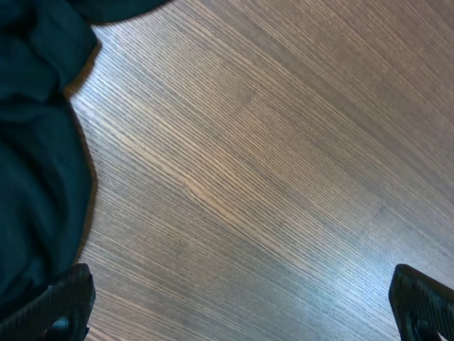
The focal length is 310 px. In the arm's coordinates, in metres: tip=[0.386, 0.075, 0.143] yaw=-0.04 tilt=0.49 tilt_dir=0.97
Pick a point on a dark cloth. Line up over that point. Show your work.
Dark cloth: pixel (18, 43)
Going straight down, the gripper lands at: (190, 203)
Error right in the image: about -0.109 m
Error up in the image: about 0.107 m
Image right, in the arm's axes = (cos(yaw), sin(yaw)) = (cos(-0.04), sin(-0.04)) = (0.999, -0.040)
Image up, in the arm's axes = (-sin(yaw), cos(yaw)) = (0.040, 0.999)
Move = error right * image right + error up * image up = -0.109 * (0.999, -0.040) + 0.107 * (0.040, 0.999) = (-0.105, 0.111) m
New position = tip + move = (0.386, 0.075) + (-0.105, 0.111) = (0.281, 0.186) m
Length of the move = sqrt((-0.105)^2 + 0.111^2) = 0.153 m
Lined up to begin with (within 0.02 m)? 0.153 >= 0.02, so no
